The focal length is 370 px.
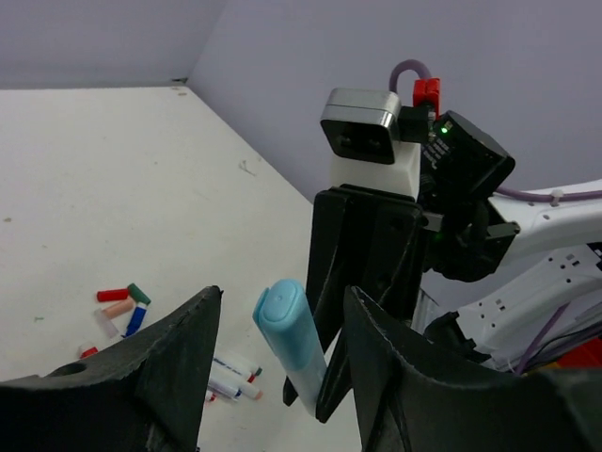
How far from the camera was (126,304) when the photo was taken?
40.4cm

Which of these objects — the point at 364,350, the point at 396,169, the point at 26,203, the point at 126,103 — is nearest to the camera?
the point at 364,350

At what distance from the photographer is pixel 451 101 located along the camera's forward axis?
72.1cm

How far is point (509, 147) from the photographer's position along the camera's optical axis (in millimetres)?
706

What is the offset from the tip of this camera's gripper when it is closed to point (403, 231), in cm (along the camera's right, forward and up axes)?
(6.1, 5.5, 2.3)

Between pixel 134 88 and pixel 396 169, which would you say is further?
pixel 134 88

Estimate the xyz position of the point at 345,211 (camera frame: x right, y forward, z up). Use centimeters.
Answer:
(2.3, 21.8, 1.0)

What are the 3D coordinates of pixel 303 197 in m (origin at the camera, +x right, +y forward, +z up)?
(-0.008, 0.845, 0.072)

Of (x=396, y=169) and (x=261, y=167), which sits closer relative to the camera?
(x=396, y=169)

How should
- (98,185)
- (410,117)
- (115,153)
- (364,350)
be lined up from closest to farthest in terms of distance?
(364,350), (410,117), (98,185), (115,153)

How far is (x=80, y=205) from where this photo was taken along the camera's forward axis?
463mm

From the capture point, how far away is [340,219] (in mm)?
218

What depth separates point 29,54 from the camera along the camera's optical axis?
556 mm

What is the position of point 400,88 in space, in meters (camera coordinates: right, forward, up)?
(0.193, 0.756, 0.289)

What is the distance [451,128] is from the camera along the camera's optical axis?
25.8 cm

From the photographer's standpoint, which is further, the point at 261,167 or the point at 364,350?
the point at 261,167

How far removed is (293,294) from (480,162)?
188 mm

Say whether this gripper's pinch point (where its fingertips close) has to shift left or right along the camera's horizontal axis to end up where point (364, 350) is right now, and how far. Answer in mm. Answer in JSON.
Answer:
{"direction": "right", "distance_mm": 24}

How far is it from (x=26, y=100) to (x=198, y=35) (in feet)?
1.393

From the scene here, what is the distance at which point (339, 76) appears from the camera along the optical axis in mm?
789

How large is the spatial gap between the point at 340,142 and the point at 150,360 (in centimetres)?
17.0

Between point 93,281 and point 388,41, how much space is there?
67.6cm

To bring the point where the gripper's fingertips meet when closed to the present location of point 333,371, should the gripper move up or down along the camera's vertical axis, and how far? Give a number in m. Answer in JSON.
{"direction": "down", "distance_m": 0.050}

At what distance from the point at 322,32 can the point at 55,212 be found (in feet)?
2.029

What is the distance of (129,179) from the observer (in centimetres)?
54.6

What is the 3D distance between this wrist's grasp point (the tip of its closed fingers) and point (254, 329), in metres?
0.376

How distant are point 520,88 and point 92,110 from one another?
0.757 meters
